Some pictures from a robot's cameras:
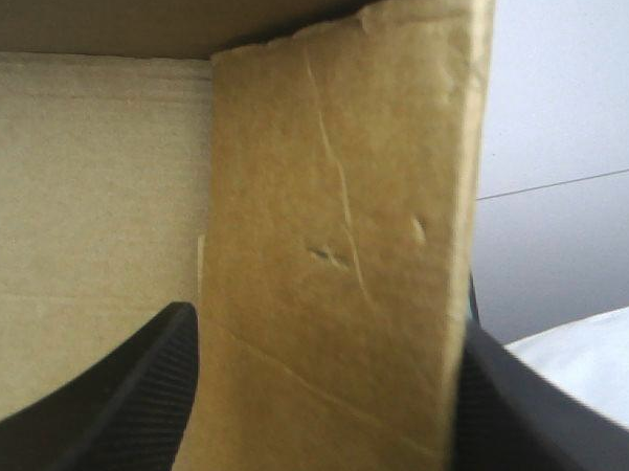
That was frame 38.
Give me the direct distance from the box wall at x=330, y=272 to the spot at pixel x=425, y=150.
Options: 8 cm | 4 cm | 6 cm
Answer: 4 cm
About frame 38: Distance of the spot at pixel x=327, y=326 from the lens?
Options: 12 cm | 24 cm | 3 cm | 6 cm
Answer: 12 cm
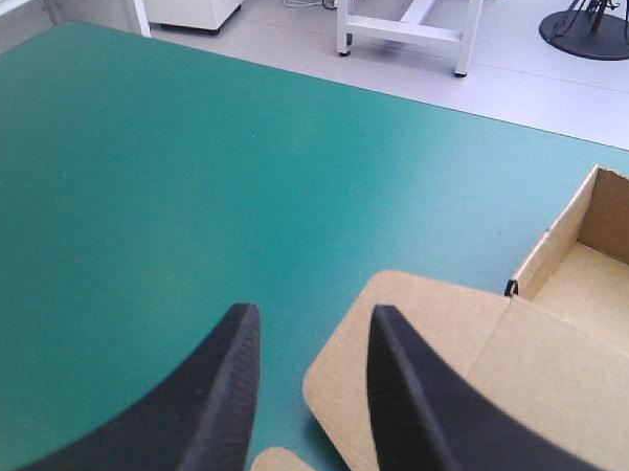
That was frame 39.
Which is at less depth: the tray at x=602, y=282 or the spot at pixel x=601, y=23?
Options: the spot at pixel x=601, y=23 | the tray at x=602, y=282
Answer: the tray at x=602, y=282
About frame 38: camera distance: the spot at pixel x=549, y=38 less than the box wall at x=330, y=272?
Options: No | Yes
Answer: No
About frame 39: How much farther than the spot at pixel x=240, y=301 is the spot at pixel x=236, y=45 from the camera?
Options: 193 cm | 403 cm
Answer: 193 cm
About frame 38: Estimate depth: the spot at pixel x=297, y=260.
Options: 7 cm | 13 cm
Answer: 13 cm
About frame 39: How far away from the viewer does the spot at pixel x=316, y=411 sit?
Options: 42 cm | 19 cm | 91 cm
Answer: 42 cm
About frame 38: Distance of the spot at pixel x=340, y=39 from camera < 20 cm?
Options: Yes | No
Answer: Yes
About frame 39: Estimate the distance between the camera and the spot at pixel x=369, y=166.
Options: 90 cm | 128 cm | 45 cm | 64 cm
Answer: 64 cm
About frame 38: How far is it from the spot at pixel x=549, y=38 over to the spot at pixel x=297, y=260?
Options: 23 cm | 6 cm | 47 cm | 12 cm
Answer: 23 cm
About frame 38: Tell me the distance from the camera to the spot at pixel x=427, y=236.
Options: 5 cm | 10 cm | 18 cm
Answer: 10 cm
